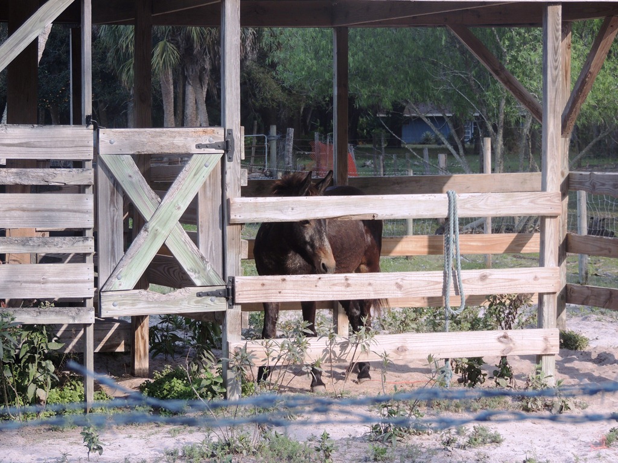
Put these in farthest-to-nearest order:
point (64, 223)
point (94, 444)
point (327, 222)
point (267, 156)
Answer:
1. point (267, 156)
2. point (327, 222)
3. point (64, 223)
4. point (94, 444)

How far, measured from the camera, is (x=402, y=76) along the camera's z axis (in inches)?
1226

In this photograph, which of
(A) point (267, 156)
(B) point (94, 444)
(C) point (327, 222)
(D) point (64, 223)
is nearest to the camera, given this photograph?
(B) point (94, 444)

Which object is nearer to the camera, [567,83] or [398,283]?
[398,283]

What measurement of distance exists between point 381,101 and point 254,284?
31026 mm

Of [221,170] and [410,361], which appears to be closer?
[221,170]

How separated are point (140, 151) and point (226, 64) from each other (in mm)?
856

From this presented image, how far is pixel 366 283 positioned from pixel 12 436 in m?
2.76

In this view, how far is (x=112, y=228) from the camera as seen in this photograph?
9266 millimetres

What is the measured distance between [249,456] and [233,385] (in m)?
1.44

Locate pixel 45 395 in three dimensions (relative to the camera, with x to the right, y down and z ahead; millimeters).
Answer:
(-1847, 1153, 9492)

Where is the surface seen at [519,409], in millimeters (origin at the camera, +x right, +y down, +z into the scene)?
(1593, 1347, 10227)

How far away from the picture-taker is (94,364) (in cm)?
1308

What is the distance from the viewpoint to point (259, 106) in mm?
57281

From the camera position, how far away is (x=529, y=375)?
10516mm

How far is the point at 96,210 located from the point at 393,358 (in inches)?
95.8

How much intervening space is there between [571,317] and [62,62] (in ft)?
106

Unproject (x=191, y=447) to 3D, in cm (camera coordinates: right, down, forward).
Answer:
(-71, 130, 816)

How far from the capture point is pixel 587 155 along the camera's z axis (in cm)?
5619

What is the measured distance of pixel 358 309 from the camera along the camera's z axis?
1264cm

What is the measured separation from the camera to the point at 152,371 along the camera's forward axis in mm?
12672

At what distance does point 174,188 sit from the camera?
9.12 metres

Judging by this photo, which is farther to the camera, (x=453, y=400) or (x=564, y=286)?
(x=564, y=286)
